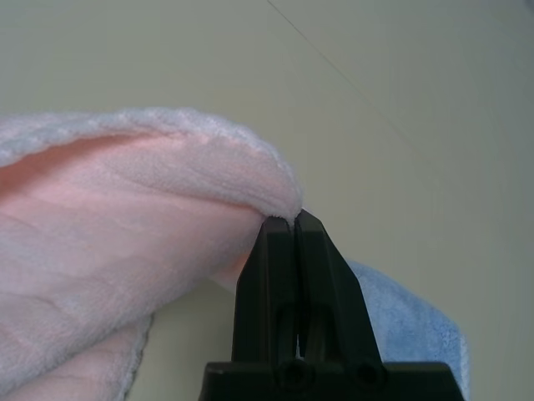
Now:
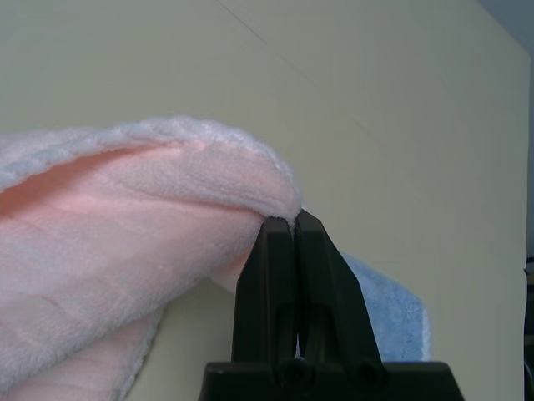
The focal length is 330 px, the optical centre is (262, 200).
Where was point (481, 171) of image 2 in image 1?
[516, 179]
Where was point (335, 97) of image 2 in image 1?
[368, 94]
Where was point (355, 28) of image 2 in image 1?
[391, 17]
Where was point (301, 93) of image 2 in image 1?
[333, 88]
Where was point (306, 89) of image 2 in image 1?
[338, 84]
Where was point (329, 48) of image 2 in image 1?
[363, 39]
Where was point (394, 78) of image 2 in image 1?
[429, 74]
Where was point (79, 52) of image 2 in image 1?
[92, 35]
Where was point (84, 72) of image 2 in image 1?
[98, 59]
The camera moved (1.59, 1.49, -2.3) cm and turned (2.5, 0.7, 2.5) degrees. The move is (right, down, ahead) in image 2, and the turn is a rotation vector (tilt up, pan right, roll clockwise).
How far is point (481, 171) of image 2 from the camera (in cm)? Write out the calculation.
Same point in image 1: (516, 179)
Lens distortion: small
With the camera's turn undone = (516, 179) rotated by (-2.5, -0.7, -2.5) degrees = (508, 183)
Parallax in x = 508 - 481 = 27 px
Pixels from centre = 508 - 262 = 246 px
Depth = (focal length · move right - pixels from centre · move ahead) / parallax = (330 · 1.59 - 246 · (-2.3)) / 27 = (524.7 - (-565.8)) / 27 = 1090.5 / 27 = 40.4 cm
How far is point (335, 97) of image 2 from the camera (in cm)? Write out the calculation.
Same point in image 1: (368, 94)
Lens distortion: small
With the camera's turn undone = (368, 94) rotated by (-2.5, -0.7, -2.5) degrees = (358, 106)
Parallax in x = 358 - 335 = 23 px
Pixels from centre = 358 - 262 = 96 px
Depth = (focal length · move right - pixels from centre · move ahead) / parallax = (330 · 1.59 - 96 · (-2.3)) / 23 = (524.7 - (-220.8)) / 23 = 745.5 / 23 = 32.4 cm
